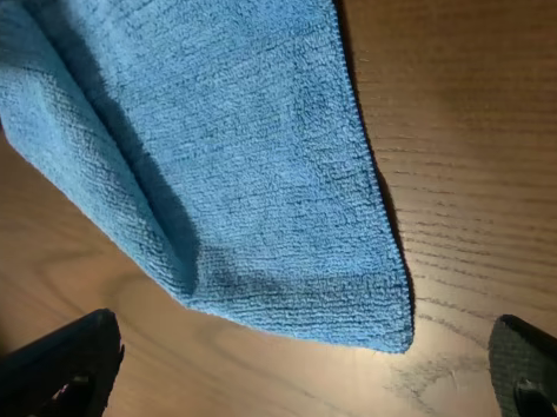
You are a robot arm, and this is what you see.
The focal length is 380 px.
Whether the blue cloth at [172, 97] is to the gripper's right. Answer yes or no.
Answer: No
What's the depth to the blue cloth?
Answer: 0.214 m
Vertical misalignment, gripper frame, to the blue cloth: how much and which way?
Answer: Up by 0.036 m
